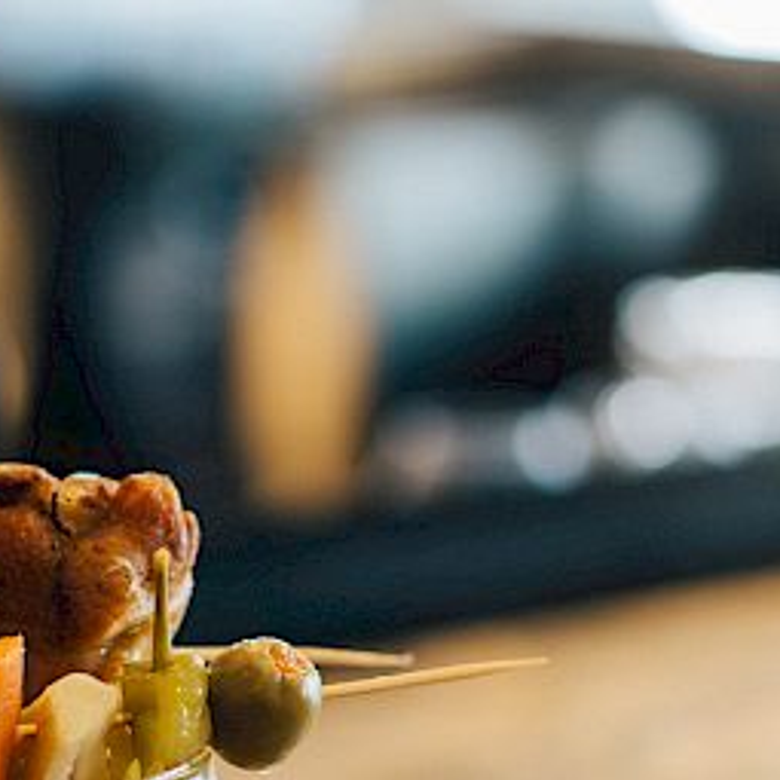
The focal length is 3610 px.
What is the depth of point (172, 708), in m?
0.730
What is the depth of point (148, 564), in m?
0.726
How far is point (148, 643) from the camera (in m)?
0.739
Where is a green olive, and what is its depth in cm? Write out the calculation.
Position in the image: (261, 702)
Edges: (243, 769), (276, 637)
Span in pixels = √((276 − 243)² + (769 − 637)²) = 136 px
Physical span ≈ 2.8 cm
Distance from the camera = focal length × physical span / span in pixels = 3610 × 2.8 / 136 = 74.3 cm
